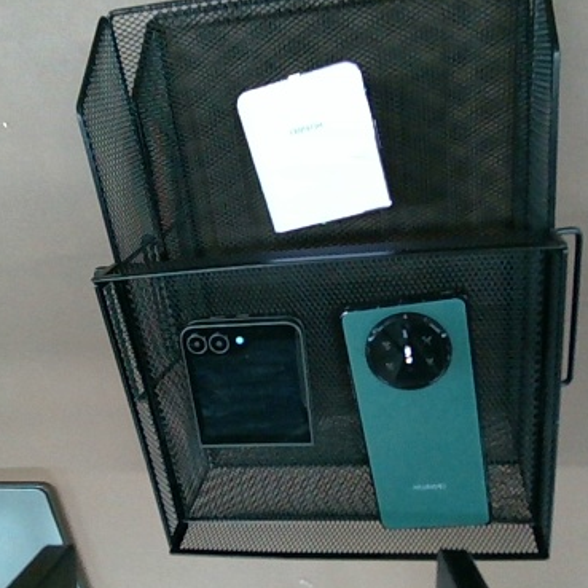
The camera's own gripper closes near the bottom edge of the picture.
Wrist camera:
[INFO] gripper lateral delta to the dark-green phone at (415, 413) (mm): 76 to the right
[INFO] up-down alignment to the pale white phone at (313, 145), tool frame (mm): 149 up
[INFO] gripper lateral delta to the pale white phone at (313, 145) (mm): 18 to the right
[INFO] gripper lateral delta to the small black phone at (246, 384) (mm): 21 to the left
